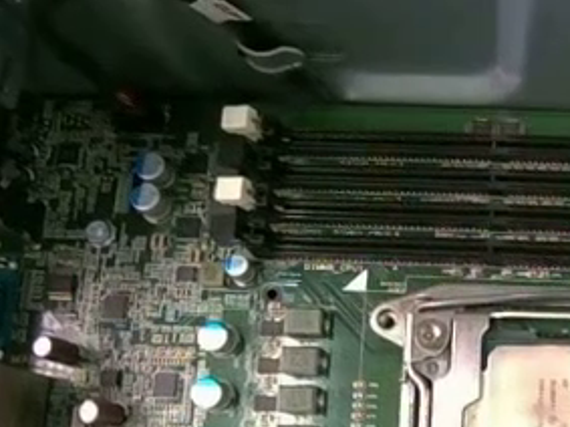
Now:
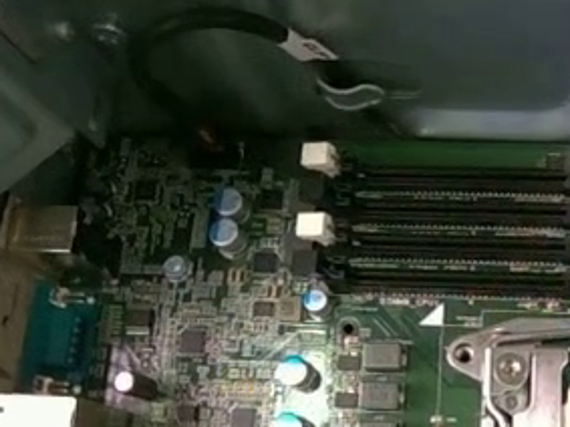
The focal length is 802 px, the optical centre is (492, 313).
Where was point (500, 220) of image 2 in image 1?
[426, 186]
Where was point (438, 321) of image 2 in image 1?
[361, 287]
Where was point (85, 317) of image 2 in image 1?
[5, 281]
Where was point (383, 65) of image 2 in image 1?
[303, 27]
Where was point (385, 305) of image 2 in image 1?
[309, 270]
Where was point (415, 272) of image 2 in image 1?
[339, 238]
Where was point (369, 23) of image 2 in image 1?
out of view
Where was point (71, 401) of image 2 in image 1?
out of view
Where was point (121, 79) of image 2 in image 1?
[33, 39]
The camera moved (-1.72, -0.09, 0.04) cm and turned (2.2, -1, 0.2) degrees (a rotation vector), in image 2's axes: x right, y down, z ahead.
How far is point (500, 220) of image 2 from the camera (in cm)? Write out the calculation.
Same point in image 1: (426, 186)
Lens distortion: small
Corrected for the turn = (426, 186) rotated by (-2.2, 1, -0.2) degrees = (440, 218)
Parallax in x = 440 - 500 = -60 px
Pixels from centre = 440 - 492 = -52 px
Depth = (focal length * move right - pixels from centre * move ahead) / parallax = (802 * (-1.72) - (-52) * 0.04) / (-60) = (-1379.44 - (-2.08)) / (-60) = -1377.36 / (-60) = 23.0 cm
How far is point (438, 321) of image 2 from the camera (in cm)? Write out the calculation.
Same point in image 1: (361, 287)
Lens distortion: small
Corrected for the turn = (361, 287) rotated by (-2.2, 1, -0.2) degrees = (375, 318)
Parallax in x = 375 - 438 = -63 px
Pixels from centre = 375 - 492 = -117 px
Depth = (focal length * move right - pixels from centre * move ahead) / parallax = (802 * (-1.72) - (-117) * 0.04) / (-63) = (-1379.44 - (-4.68)) / (-63) = -1374.76 / (-63) = 21.8 cm
